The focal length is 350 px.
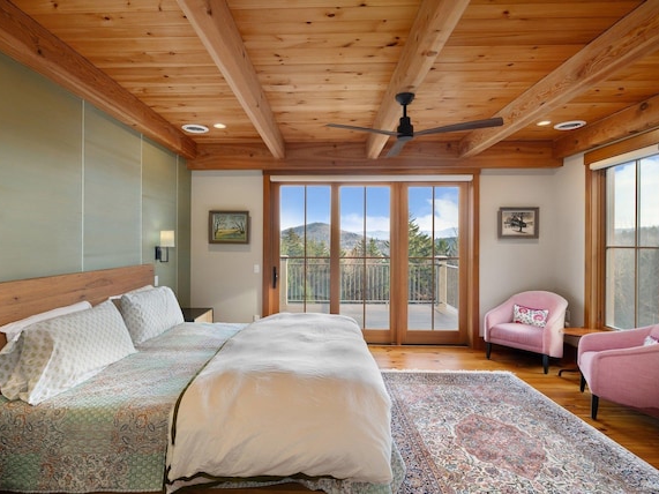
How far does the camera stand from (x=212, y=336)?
107 inches

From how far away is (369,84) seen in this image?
2.77 m

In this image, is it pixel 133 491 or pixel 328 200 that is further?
pixel 328 200

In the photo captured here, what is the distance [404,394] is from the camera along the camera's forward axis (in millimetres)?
3087

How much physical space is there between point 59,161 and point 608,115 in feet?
16.0

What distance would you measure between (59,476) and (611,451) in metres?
3.16

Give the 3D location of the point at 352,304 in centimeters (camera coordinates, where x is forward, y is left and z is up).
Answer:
(462, -30, -76)

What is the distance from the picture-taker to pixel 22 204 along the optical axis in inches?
80.2

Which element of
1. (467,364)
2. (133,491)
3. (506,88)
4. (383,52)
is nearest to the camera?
(133,491)

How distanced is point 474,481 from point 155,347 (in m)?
2.21

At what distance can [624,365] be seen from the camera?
2.66 meters

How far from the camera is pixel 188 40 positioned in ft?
7.05

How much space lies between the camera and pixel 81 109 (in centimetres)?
254

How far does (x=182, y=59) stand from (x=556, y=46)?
97.2 inches

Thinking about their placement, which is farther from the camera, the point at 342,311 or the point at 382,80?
the point at 342,311

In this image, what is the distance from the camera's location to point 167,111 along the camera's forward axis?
10.8ft

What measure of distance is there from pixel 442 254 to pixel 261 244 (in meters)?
2.39

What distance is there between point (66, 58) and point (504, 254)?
478 centimetres

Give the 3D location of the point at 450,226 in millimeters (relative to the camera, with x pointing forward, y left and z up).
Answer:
(4665, -1593, 266)

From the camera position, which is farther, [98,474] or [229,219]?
[229,219]

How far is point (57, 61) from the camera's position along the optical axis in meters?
2.06

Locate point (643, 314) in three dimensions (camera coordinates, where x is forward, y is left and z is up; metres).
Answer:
(3.49, -3.03, -0.65)

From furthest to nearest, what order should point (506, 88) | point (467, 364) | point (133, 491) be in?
point (467, 364) → point (506, 88) → point (133, 491)
